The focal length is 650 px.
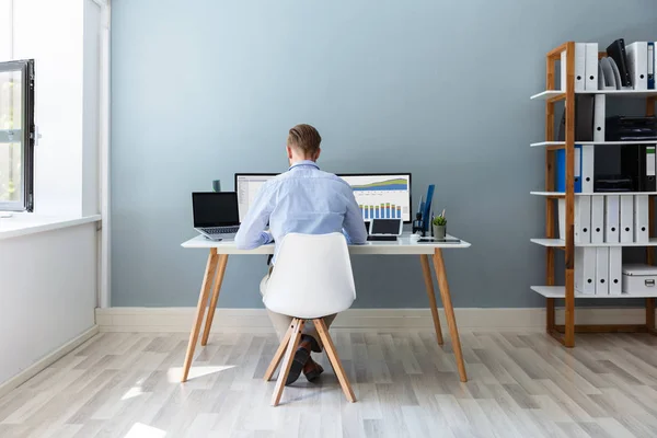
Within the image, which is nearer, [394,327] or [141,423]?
[141,423]

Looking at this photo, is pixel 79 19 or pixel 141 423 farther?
pixel 79 19

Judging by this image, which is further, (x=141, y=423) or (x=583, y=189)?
(x=583, y=189)

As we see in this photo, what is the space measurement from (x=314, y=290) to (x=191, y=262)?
5.53 feet

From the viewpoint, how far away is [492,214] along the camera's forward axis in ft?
14.2

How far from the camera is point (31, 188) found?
3635mm

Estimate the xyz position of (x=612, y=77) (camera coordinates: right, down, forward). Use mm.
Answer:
(1749, -873, 4020)

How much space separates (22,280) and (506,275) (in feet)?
9.61

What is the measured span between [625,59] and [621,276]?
1342mm

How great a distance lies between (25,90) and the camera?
11.7ft

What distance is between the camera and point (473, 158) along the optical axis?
4.31 metres

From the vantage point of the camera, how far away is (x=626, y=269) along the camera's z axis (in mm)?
4078

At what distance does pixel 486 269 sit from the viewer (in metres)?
4.36

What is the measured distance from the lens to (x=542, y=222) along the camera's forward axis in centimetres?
435

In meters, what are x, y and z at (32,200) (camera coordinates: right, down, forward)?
(-1.65, -0.10, 3.64)

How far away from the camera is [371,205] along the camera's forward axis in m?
3.93

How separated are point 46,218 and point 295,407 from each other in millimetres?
2017

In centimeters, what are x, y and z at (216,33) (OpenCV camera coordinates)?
(-73, -121, 427)

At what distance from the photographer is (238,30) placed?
4.26 m

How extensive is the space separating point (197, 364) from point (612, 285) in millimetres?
2565

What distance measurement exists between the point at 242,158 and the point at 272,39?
31.3 inches
